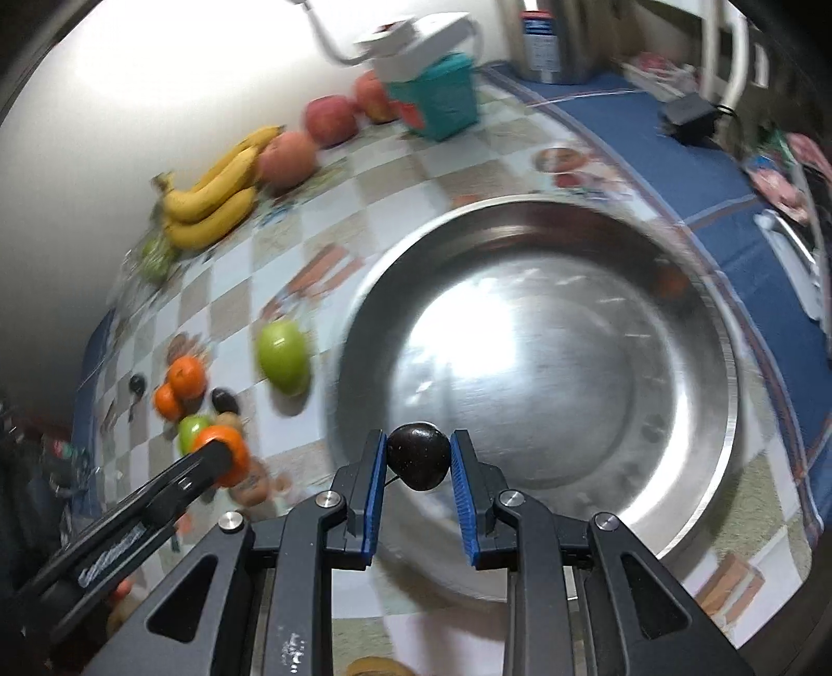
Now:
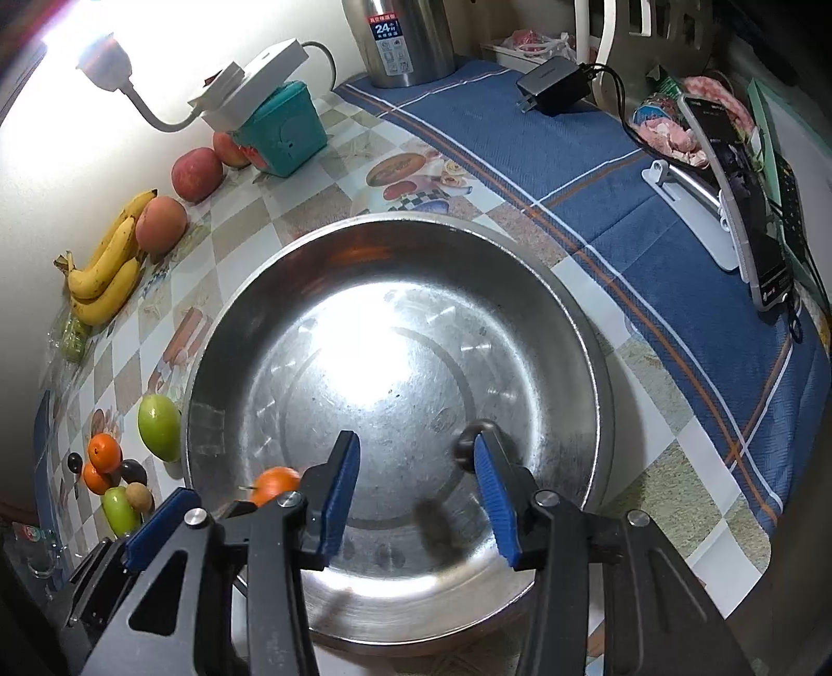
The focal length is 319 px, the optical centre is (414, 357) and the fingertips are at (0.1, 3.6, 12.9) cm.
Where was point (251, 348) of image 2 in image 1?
[415, 293]
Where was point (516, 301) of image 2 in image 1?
[675, 304]
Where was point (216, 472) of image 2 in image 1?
[360, 412]
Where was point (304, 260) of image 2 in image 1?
[486, 221]
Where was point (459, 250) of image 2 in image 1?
[633, 249]
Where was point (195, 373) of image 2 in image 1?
[358, 306]
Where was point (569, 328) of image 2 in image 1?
[714, 336]
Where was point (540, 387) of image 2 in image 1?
[685, 378]
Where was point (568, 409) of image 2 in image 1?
[706, 400]
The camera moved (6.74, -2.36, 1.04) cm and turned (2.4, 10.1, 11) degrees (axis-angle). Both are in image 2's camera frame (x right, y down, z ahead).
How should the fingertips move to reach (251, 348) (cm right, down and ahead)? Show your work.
Same point in image 1: (415, 293)
Lens distortion: too large to triangulate
Depth ≈ 19.2 cm
Right of the camera ≈ -10.8 cm
Down from the camera ≈ -0.6 cm
Offset = (right, down, depth) - fingertips = (-10.8, -0.6, 19.2) - (0.1, 3.6, 12.9) = (-10.9, -4.2, 6.3) cm
Between the fingers? no
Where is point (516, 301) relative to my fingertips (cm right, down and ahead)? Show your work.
Same point in image 1: (675, 304)
Lens distortion: too large to triangulate
Depth ≈ 15.7 cm
Right of the camera ≈ 5.3 cm
Down from the camera ≈ -2.9 cm
Offset = (right, down, depth) - fingertips = (5.3, -2.9, 15.7) - (0.1, 3.6, 12.9) = (5.2, -6.5, 2.8) cm
Between the fingers? no
